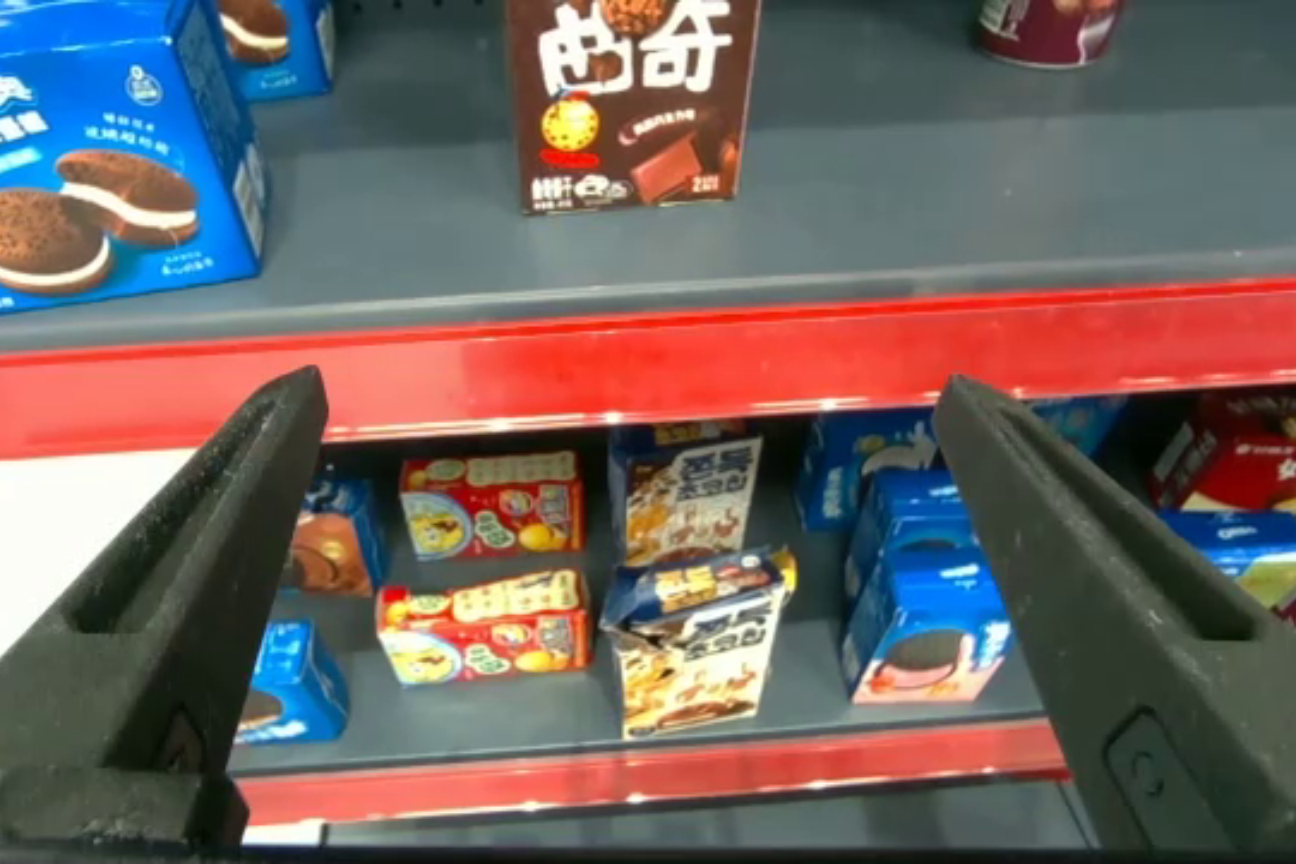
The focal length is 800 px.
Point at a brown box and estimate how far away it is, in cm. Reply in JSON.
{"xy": [630, 102], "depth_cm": 29.4}
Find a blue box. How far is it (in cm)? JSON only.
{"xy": [42, 145], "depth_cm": 25.9}
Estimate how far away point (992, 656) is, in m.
0.560
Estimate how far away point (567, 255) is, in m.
0.305
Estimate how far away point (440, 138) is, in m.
0.382
